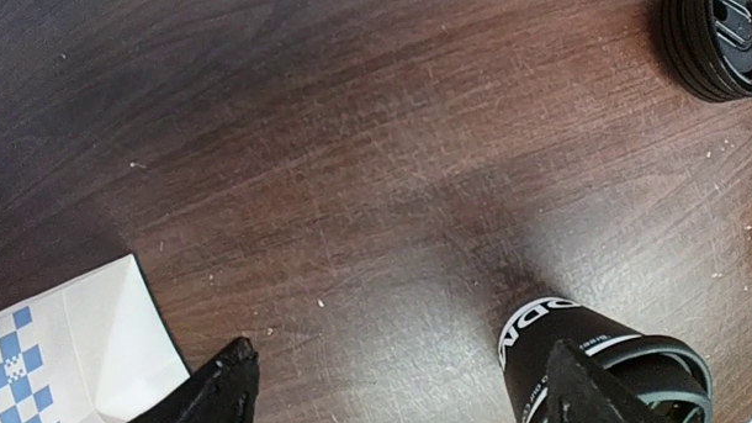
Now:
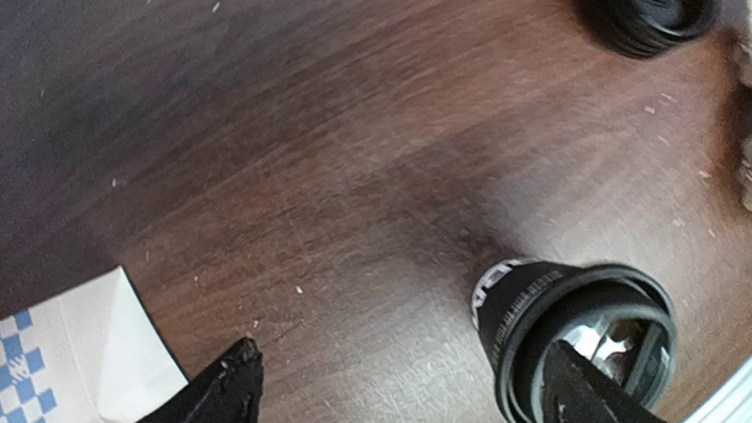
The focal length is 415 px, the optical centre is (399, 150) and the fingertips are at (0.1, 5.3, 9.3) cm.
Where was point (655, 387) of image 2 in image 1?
out of view
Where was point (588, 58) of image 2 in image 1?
[656, 92]
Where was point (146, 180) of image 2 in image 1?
[167, 166]
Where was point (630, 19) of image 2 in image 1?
[708, 58]
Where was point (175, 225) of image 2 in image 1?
[194, 218]
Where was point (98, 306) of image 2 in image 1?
[104, 294]
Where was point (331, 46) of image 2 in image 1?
[385, 44]
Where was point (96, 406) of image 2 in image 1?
[94, 400]
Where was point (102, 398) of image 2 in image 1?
[101, 392]
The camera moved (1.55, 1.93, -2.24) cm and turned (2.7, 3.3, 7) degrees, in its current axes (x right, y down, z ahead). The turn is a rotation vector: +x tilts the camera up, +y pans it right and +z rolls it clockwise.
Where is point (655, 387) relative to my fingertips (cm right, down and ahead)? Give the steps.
Same point in image 1: out of view, so can't triangulate
Estimated depth ~ 13.6 cm
Right of the camera ~ 11.1 cm
Down from the camera ~ 10.3 cm
Offset = (right, down, depth) - fingertips = (11.1, 10.3, 13.6) - (0.1, 5.3, 9.3) = (11.0, 5.0, 4.3) cm
Between the fingers? no
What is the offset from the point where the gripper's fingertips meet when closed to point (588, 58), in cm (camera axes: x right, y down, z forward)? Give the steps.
Same point in image 1: (656, 92)
Lens distortion: too large to triangulate
Estimated depth ~ 27.6 cm
Right of the camera ~ 13.8 cm
Down from the camera ~ -6.7 cm
Offset = (right, down, depth) - fingertips = (13.8, -6.7, 27.6) - (0.1, 5.3, 9.3) = (13.7, -12.0, 18.3) cm
Between the fingers? no
